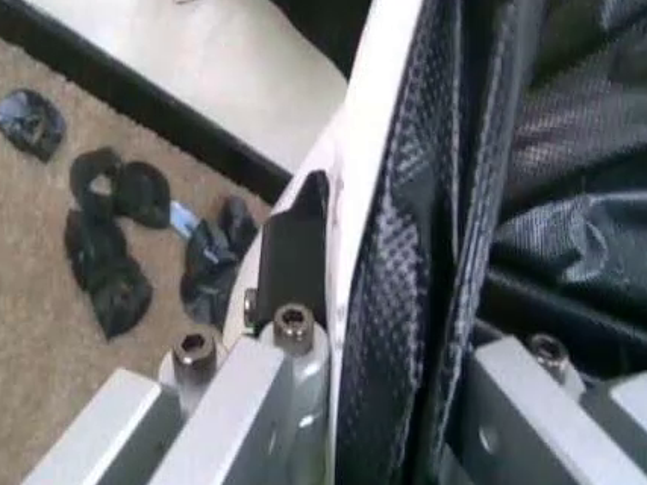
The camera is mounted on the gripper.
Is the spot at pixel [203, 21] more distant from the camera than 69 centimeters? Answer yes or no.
no
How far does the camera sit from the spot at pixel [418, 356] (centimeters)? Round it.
8
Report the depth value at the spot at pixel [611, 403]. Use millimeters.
80
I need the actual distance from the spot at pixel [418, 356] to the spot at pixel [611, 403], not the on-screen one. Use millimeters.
29
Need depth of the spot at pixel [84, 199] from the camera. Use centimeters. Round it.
48
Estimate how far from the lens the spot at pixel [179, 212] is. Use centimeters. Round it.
56
